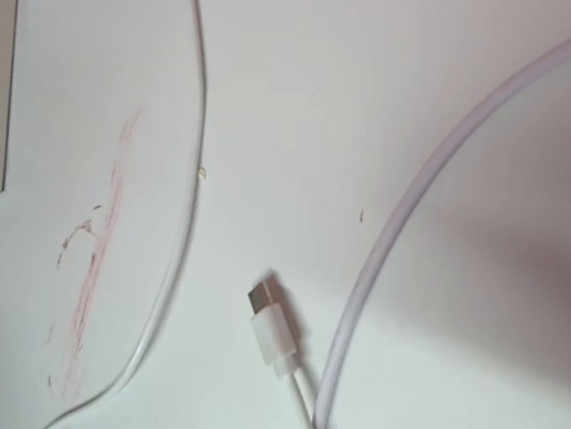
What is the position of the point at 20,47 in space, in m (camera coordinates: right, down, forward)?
(-0.110, -0.066, 0.259)

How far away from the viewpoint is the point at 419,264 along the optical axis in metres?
0.167

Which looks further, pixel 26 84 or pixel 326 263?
pixel 26 84

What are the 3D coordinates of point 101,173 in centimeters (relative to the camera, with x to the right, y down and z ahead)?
(-6.7, -1.5, 22.9)

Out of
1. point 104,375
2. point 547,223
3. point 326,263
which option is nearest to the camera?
point 547,223

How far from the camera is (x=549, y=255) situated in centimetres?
14.9

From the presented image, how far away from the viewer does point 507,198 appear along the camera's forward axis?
156mm

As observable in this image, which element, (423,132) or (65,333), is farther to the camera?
(65,333)

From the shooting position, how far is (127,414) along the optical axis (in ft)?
0.696

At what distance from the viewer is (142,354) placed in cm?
21.1

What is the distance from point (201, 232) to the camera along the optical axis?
0.204 m

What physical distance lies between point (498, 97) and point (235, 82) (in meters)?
0.088

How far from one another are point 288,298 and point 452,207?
57mm

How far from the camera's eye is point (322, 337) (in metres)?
0.180

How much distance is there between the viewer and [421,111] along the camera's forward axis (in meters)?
0.169

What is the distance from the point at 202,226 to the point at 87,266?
5.1 cm

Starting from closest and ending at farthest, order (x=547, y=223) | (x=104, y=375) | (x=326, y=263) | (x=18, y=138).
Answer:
(x=547, y=223)
(x=326, y=263)
(x=104, y=375)
(x=18, y=138)

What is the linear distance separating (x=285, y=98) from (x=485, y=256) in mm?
78

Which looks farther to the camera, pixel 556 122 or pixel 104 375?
pixel 104 375

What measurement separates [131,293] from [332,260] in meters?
0.077

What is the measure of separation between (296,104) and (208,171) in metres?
0.037

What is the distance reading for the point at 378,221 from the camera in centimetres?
17.3

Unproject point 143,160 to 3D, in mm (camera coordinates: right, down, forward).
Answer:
(-49, -19, 220)
